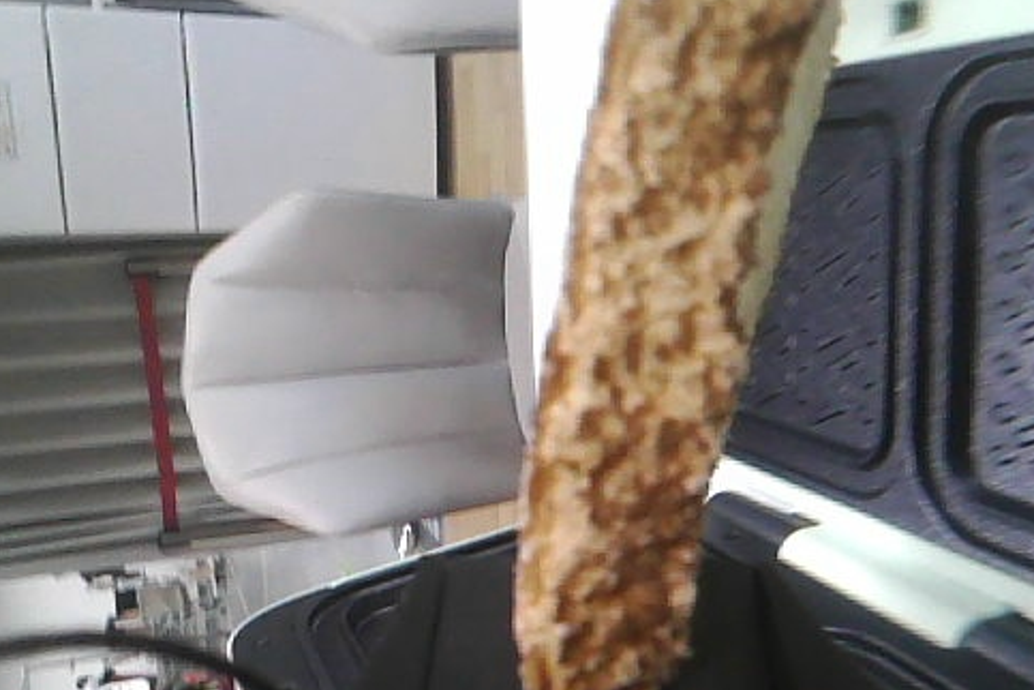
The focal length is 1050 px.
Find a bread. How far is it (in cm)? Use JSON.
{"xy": [728, 11], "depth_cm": 7.4}
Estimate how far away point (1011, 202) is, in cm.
26.9
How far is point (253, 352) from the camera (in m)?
1.51
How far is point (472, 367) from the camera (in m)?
1.60
